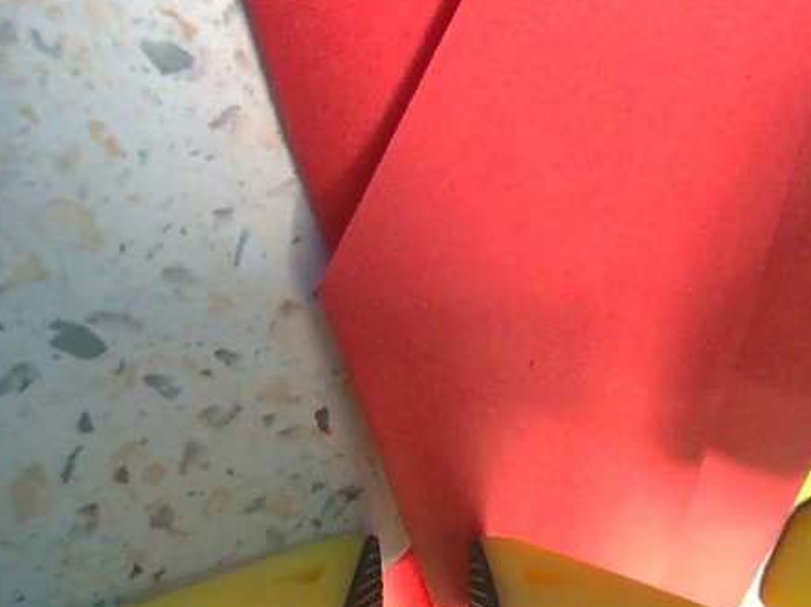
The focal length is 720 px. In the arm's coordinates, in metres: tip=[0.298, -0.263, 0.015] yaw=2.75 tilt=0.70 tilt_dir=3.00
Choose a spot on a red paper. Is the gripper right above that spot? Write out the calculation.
Red paper: at (549, 259)
Going straight down, the gripper lands at: (416, 566)
Error right in the picture ≈ 0.016 m
Error up in the picture ≈ 0.041 m
Picture right, in the arm's axes = (cos(yaw), sin(yaw)) = (cos(2.75), sin(2.75)) = (-0.924, 0.382)
Picture up, in the arm's axes = (-sin(yaw), cos(yaw)) = (-0.382, -0.924)
Move = error right · picture right + error up · picture up = 0.016 · (-0.924, 0.382) + 0.041 · (-0.382, -0.924) = (-0.030, -0.032) m
Target = tip + move = (0.298, -0.263) + (-0.030, -0.032) = (0.268, -0.295) m
Length of the move = √((-0.030)² + (-0.032)²) = 0.044 m
Lined up (within 0.02 m)? 0.044 ≥ 0.02, so no
